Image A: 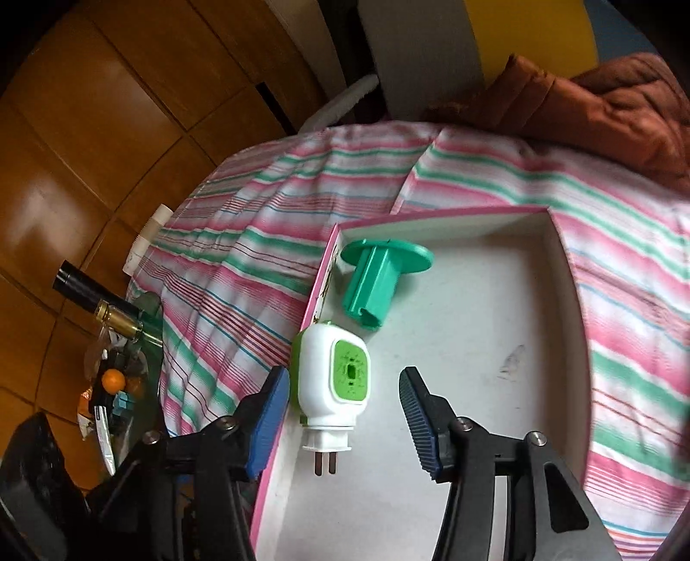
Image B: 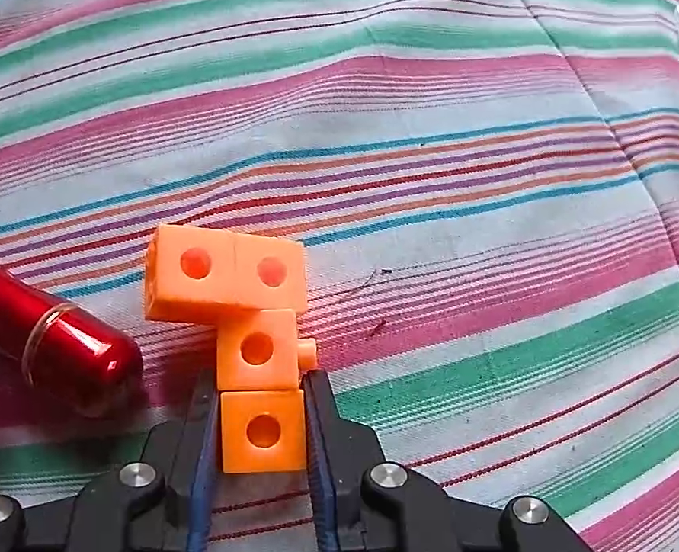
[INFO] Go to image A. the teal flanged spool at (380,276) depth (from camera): 0.18m
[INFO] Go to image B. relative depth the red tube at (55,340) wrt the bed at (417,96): -0.07m
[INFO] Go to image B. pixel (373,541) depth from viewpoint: 0.07m
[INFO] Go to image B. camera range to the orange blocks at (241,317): 0.11m
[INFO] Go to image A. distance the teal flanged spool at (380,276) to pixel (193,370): 0.23m
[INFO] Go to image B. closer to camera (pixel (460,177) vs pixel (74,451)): Pixel (74,451)
